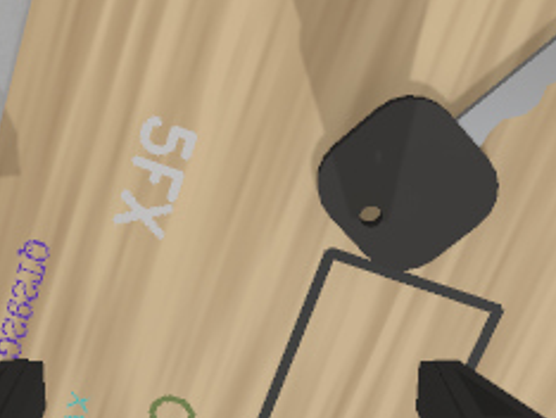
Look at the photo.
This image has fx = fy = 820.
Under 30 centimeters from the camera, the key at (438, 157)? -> yes
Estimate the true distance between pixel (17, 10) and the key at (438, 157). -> 7.8 centimeters
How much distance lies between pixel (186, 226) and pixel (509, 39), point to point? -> 6.6 centimeters
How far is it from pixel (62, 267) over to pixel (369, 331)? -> 5.9 centimeters
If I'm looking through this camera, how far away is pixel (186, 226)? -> 15.2 centimeters
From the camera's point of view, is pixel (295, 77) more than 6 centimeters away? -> yes
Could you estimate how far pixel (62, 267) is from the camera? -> 15.5 centimeters
